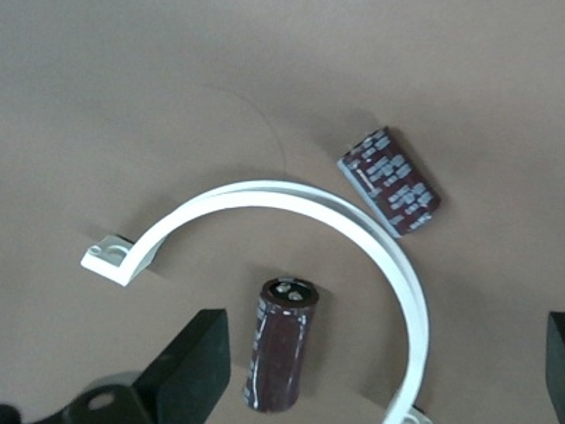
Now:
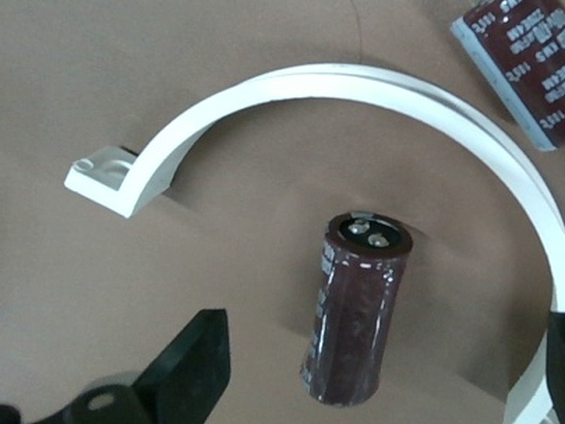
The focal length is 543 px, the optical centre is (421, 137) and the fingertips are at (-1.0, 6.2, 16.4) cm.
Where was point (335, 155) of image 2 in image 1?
[268, 240]
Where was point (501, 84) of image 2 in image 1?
[367, 198]
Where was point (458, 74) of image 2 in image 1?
[344, 187]
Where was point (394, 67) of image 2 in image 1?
[305, 182]
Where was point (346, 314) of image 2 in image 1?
[274, 347]
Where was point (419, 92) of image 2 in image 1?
[321, 203]
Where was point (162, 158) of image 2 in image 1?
[152, 244]
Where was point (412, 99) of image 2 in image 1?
[317, 208]
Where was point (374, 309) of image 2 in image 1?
[293, 343]
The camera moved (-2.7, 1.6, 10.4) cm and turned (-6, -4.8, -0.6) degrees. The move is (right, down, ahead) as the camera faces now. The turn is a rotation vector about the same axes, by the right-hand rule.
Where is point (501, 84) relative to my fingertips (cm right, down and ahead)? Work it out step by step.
In image 1: (367, 198)
Lens distortion: small
With the camera's turn undone = (367, 198) rotated by (6, 4.8, 0.6) degrees = (413, 140)
Parallax in x = 413 − 501 = -88 px
Pixels from centre = 413 − 421 = -8 px
Depth = (focal length × move right − pixels from centre × move ahead) ÷ parallax = (543 × (-2.7) − (-8) × 10.4) ÷ (-88) = (-1466.1 − (-83.2)) ÷ (-88) = -1382.9 ÷ (-88) = 15.7 cm
Right of the camera = (x − centre x) × depth ÷ focal length = (501 − 421) × 15.7 ÷ 543 = 2.3 cm
Down from the camera = (y − centre y) × depth ÷ focal length = (84 − 137) × 15.7 ÷ 543 = -1.5 cm
Offset = (right, down, depth) − fingertips = (2.3, -1.5, 15.7) − (-1.0, 6.2, 16.4) = (3.3, -7.7, -0.7) cm
If I closed now, would that point be between the fingertips? no
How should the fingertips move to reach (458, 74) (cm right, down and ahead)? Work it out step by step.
In image 1: (344, 187)
Lens distortion: small
With the camera's turn undone = (344, 187) rotated by (6, 4.8, 0.6) degrees = (390, 129)
Parallax in x = 390 − 458 = -68 px
Pixels from centre = 390 − 421 = -31 px
Depth = (focal length × move right − pixels from centre × move ahead) ÷ parallax = (543 × (-2.7) − (-31) × 10.4) ÷ (-68) = (-1466.1 − (-322.4)) ÷ (-68) = -1143.7 ÷ (-68) = 16.8 cm
Right of the camera = (x − centre x) × depth ÷ focal length = (458 − 421) × 16.8 ÷ 543 = 1.1 cm
Down from the camera = (y − centre y) × depth ÷ focal length = (74 − 137) × 16.8 ÷ 543 = -1.9 cm
Offset = (right, down, depth) − fingertips = (1.1, -1.9, 16.8) − (-1.0, 6.2, 16.4) = (2.1, -8.1, 0.4) cm
If I closed now, would that point be between the fingertips? no
